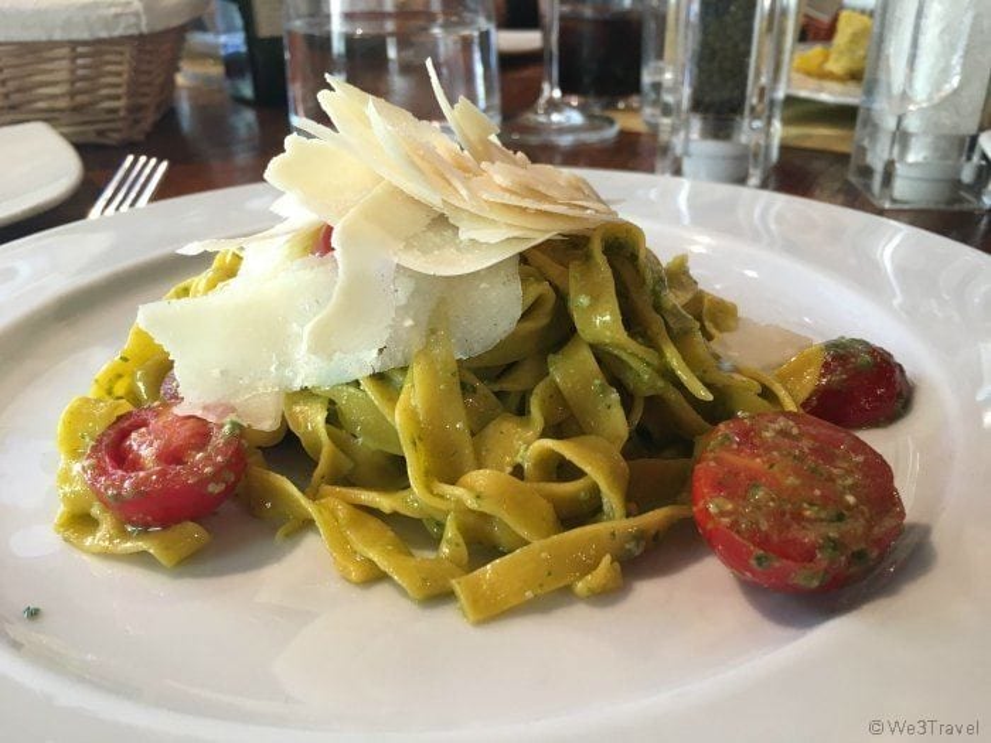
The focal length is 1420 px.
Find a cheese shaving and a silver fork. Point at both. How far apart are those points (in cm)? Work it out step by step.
Cheese shaving: at (380, 258), depth ≈ 24.2 cm
Silver fork: at (130, 186), depth ≈ 38.3 cm
Offset across the image ≈ 8.5 cm
Depth offset = 38.3 - 24.2 = 14.1 cm
Distance = sqrt(offset across the image^2 + depth offset^2) = sqrt(8.5^2 + 14.1^2) = 16.5 cm
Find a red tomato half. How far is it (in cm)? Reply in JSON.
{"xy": [794, 500], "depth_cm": 22.3}
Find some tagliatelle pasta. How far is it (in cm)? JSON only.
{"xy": [474, 438], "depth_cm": 25.7}
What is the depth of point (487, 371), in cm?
26.6
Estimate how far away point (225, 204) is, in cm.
34.6
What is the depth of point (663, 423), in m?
0.266
